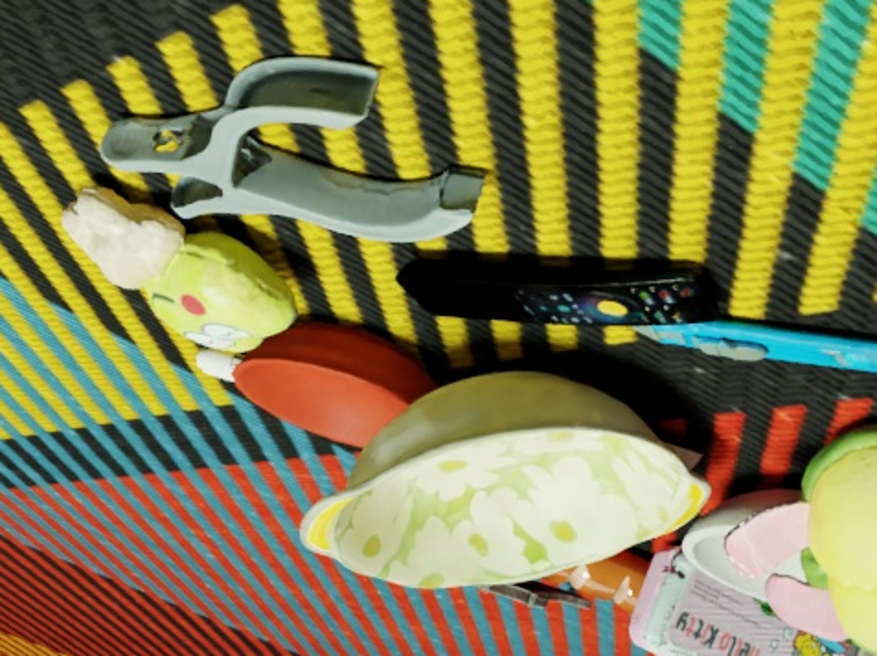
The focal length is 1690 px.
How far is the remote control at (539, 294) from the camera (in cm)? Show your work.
Edge pixels: (403, 286), (718, 296)
Physical span parallel to the image plane ≈ 14.1 cm
Span in the image = √((718 − 403)² + (296 − 286)²) = 315 px
Depth = focal length × physical span / span in the image = 1690 × 14.1 / 315 = 75.6 cm
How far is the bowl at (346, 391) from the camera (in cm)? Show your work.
Edge pixels: (232, 375), (435, 386)
Physical span parallel to the image plane ≈ 11.1 cm
Span in the image = √((435 − 232)² + (386 − 375)²) = 203 px
Depth = focal length × physical span / span in the image = 1690 × 11.1 / 203 = 92.4 cm
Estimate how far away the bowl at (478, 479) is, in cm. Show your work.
Edge pixels: (302, 542), (657, 438)
Physical span parallel to the image plane ≈ 19.6 cm
Span in the image = √((657 − 302)² + (542 − 438)²) = 370 px
Depth = focal length × physical span / span in the image = 1690 × 19.6 / 370 = 89.5 cm
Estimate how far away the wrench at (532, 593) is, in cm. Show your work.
Edge pixels: (494, 584), (588, 608)
Physical span parallel to the image plane ≈ 6.9 cm
Span in the image = √((588 − 494)² + (608 − 584)²) = 97 px
Depth = focal length × physical span / span in the image = 1690 × 6.9 / 97 = 120.2 cm
